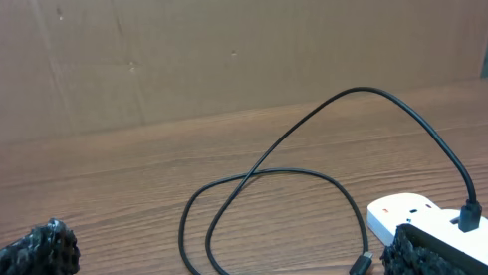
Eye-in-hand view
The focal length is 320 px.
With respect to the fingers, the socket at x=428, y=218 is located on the right.
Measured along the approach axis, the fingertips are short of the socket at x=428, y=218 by 13 centimetres.
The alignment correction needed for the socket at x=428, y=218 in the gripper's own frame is 16 centimetres to the right and 11 centimetres down.
